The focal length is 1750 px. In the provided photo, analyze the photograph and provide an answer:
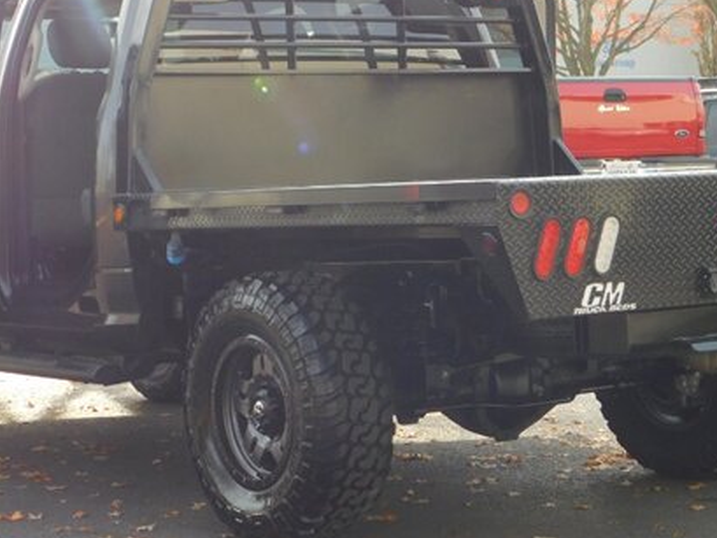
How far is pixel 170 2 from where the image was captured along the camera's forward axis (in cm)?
687

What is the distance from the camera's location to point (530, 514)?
22.5 ft

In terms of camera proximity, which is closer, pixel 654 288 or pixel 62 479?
pixel 654 288

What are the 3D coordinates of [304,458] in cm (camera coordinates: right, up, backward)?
(-19, -65, -600)

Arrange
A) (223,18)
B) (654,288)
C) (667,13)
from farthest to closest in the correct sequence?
(667,13), (223,18), (654,288)

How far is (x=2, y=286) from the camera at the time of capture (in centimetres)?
776

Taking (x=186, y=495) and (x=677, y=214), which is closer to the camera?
(x=677, y=214)

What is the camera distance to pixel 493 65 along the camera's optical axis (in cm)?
789

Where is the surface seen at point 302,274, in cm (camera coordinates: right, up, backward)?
(-20, -2, -623)

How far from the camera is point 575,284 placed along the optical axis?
5489 mm

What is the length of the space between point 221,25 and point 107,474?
2.12 meters

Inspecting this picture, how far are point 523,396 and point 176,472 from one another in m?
2.34

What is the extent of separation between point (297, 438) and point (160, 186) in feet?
4.45

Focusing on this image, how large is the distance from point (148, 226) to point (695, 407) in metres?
2.41

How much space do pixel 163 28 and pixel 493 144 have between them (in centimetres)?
165

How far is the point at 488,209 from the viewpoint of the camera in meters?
5.32

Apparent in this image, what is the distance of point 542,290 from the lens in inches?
213

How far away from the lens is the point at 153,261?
6979mm

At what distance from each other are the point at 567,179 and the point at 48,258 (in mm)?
3121

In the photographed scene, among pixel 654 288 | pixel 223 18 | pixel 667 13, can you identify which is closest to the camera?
pixel 654 288

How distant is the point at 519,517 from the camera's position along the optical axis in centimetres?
681

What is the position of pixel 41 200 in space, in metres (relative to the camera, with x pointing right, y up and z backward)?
(-1.41, 0.30, -7.75)
